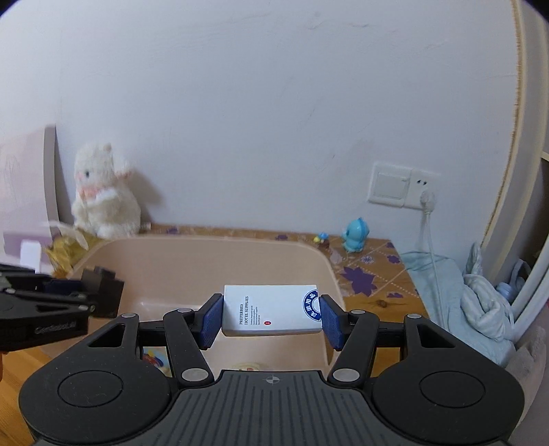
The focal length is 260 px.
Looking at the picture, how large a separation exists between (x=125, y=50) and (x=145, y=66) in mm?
74

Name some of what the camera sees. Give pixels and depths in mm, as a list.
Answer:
- black block (106, 292): 194 mm
- socket (420, 190): 501 mm
- patterned table (371, 274): 456 mm
- white box (271, 309): 136 mm

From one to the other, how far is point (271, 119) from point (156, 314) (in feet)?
1.305

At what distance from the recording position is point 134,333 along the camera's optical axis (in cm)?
7.4

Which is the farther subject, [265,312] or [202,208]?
[202,208]

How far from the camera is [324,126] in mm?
453

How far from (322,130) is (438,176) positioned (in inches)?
11.28

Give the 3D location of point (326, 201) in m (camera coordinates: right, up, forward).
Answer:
(0.111, 0.087, 0.538)

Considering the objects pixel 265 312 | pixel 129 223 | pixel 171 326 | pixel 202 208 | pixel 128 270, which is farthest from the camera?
pixel 202 208

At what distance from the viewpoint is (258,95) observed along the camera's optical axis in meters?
0.427

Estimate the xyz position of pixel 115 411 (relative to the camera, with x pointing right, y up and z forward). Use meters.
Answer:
(-0.034, -0.036, 0.038)

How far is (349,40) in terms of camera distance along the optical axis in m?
0.353

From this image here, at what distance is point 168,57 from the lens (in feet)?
1.245

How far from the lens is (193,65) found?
1.287 feet

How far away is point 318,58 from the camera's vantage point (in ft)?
1.246

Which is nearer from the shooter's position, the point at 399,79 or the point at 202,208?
the point at 399,79

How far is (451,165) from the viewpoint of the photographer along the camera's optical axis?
0.467m

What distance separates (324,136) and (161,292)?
0.404 meters
